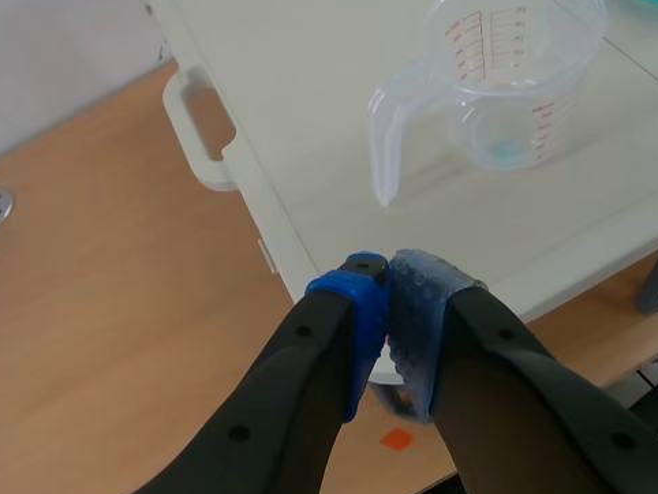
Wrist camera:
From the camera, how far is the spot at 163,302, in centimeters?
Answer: about 61.5 cm
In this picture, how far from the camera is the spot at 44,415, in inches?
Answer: about 23.0 in
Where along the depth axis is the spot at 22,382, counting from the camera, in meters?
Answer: about 0.611 m
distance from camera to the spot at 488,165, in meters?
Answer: about 0.344 m
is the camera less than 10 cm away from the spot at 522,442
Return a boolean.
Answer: true
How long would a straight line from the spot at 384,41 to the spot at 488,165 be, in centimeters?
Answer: about 14.6 cm
